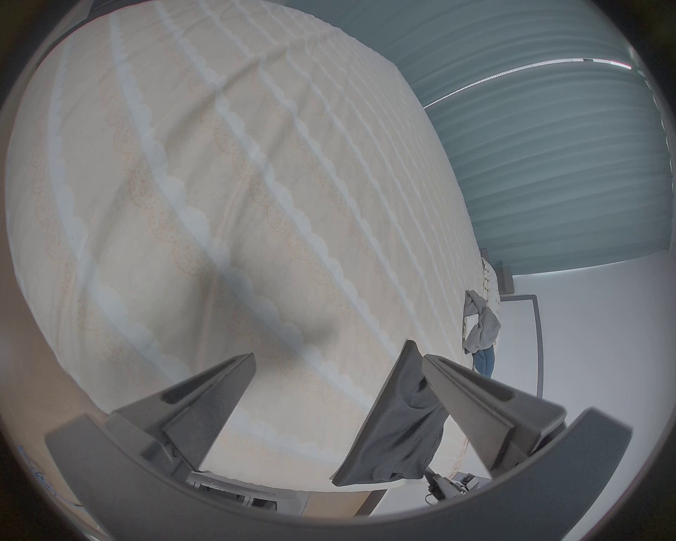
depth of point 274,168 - 0.146 metres.
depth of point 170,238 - 0.089 metres.
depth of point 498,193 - 1.050 metres.
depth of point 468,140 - 0.939 metres.
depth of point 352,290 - 0.194 metres.
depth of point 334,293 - 0.178 metres.
